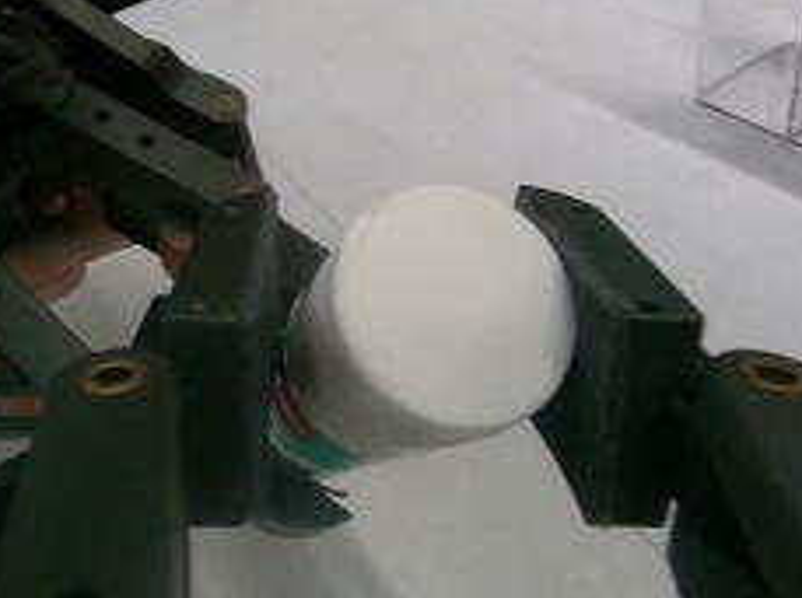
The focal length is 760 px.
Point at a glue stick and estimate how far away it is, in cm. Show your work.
Position in the image: (429, 337)
Endpoints: (386, 201), (438, 447)
Apparent size = sqrt((438 - 386)^2 + (447 - 201)^2) = 251 px
True size: about 2.6 cm
Depth = focal length * true size / apparent size = 760 * 2.6 / 251 = 7.9 cm
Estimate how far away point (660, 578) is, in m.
0.170
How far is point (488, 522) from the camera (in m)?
0.189
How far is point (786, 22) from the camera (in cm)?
24.1
